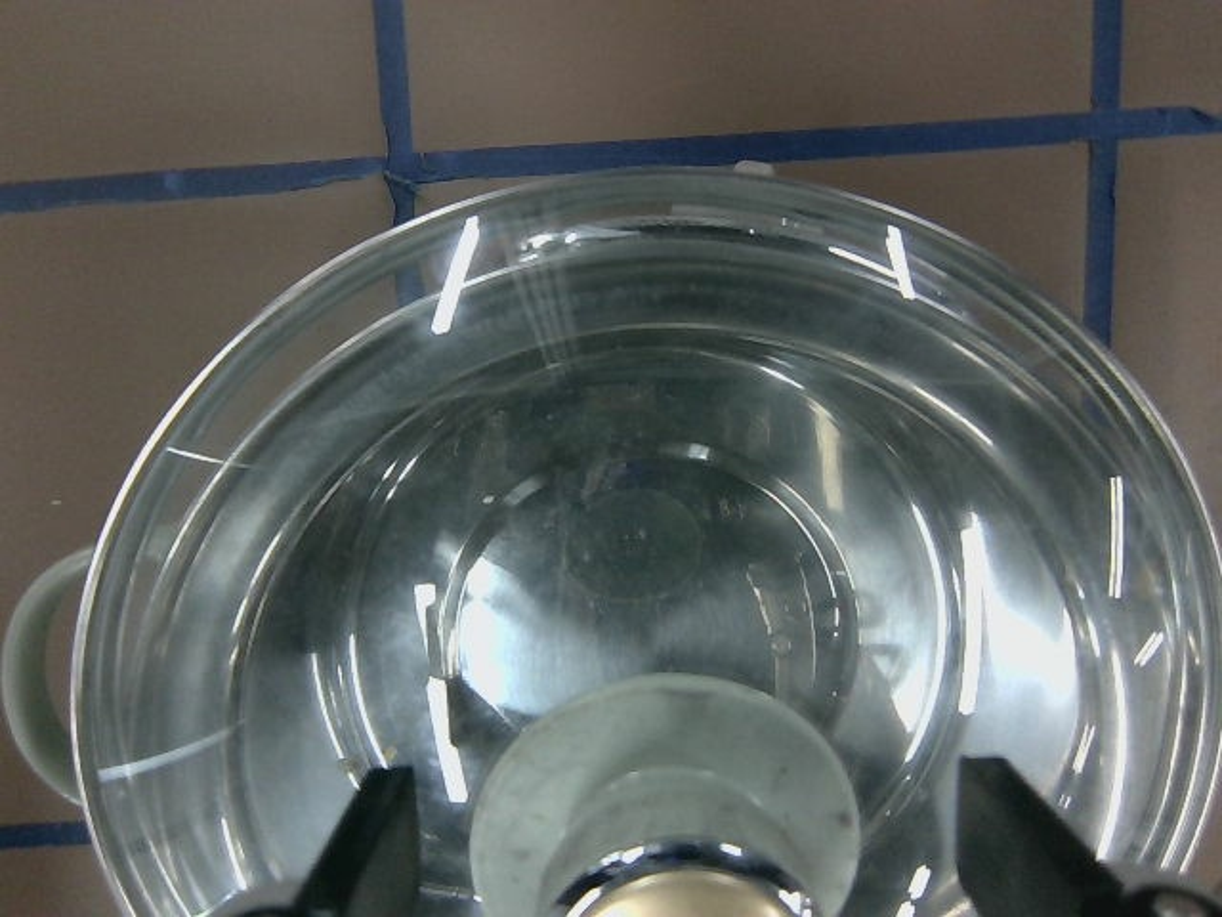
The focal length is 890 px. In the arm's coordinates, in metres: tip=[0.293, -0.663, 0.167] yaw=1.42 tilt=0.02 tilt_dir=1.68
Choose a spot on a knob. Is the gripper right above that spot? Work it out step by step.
Knob: at (657, 805)
Where the gripper would land: (681, 780)
Offset right in the picture ≈ -0.005 m
Offset up in the picture ≈ 0.005 m (measured parallel to the ground, though from here the point appears below the landing spot)
Picture right, in the arm's axes = (cos(yaw), sin(yaw)) = (cos(1.42), sin(1.42)) = (0.150, 0.989)
Picture up, in the arm's axes = (-sin(yaw), cos(yaw)) = (-0.989, 0.150)
Move = offset right * picture right + offset up * picture up = -0.005 * (0.150, 0.989) + 0.005 * (-0.989, 0.150) = (-0.006, -0.004) m
Target = tip + move = (0.293, -0.663) + (-0.006, -0.004) = (0.287, -0.667) m
Distance to move = sqrt((-0.006)^2 + (-0.004)^2) = 0.007 m
Lined up (within 0.02 m)? 0.007 < 0.02, so yes
